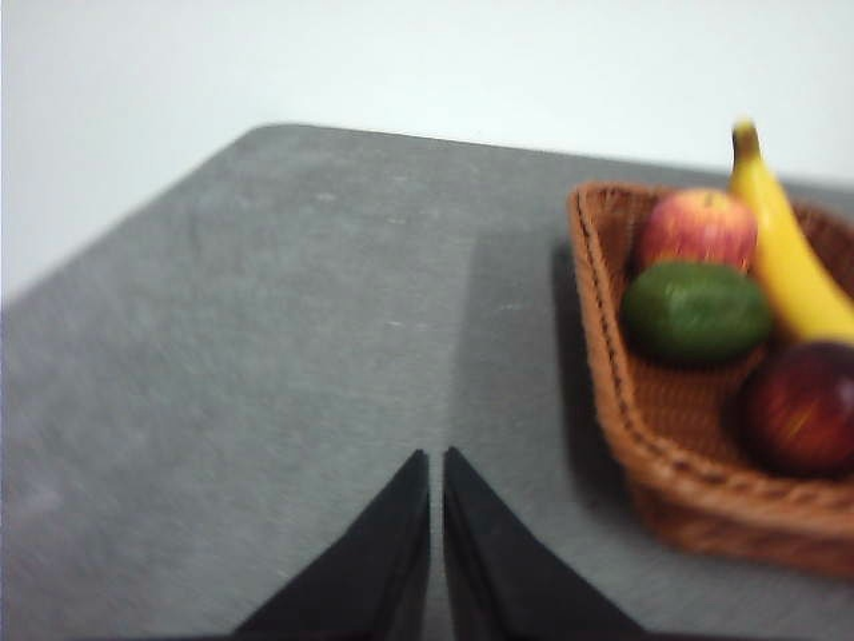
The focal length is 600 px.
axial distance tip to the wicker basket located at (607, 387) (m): 0.11
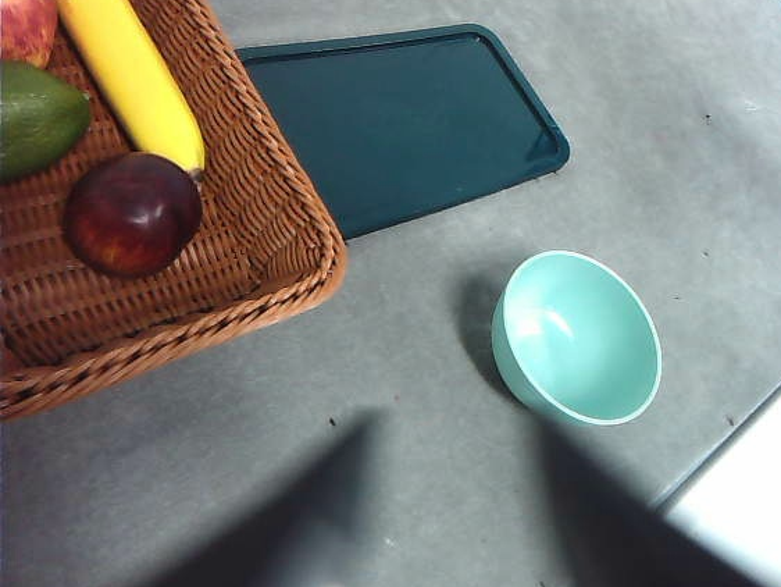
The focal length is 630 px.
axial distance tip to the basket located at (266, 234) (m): 0.25
